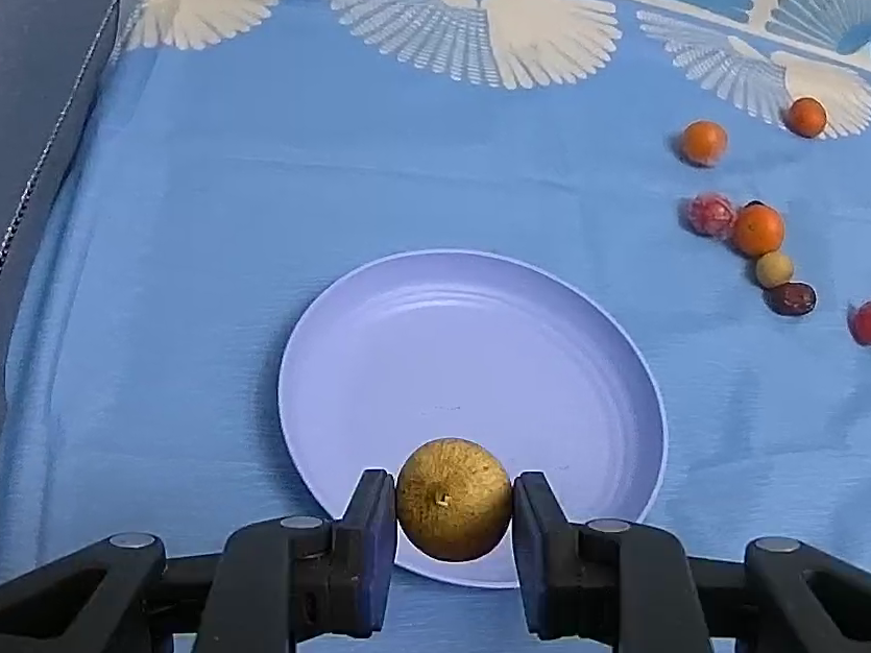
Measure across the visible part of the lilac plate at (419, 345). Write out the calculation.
True size ≈ 19.8 cm
Edge pixels: (278, 380), (657, 389)
Apparent size = √((657 − 278)² + (389 − 380)²) = 379 px
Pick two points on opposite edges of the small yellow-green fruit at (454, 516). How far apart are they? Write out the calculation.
True size ≈ 2.3 cm
Edge pixels: (454, 438), (454, 561)
Apparent size = 561 − 438 = 123 px
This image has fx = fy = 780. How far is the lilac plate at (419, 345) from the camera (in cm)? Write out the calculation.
Depth = focal length × true size ÷ apparent size = 780 × 19.8 ÷ 379 = 40.7 cm
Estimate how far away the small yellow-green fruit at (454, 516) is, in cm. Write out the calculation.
Depth = focal length × true size ÷ apparent size = 780 × 2.3 ÷ 123 = 14.6 cm
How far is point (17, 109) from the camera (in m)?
0.363
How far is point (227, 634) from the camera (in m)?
0.073
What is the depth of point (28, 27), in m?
0.372
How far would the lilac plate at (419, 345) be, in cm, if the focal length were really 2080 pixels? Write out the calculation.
Depth = focal length × true size ÷ apparent size = 2080 × 19.8 ÷ 379 = 108.7 cm
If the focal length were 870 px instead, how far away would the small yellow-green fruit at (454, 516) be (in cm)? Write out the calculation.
Depth = focal length × true size ÷ apparent size = 870 × 2.3 ÷ 123 = 16.3 cm
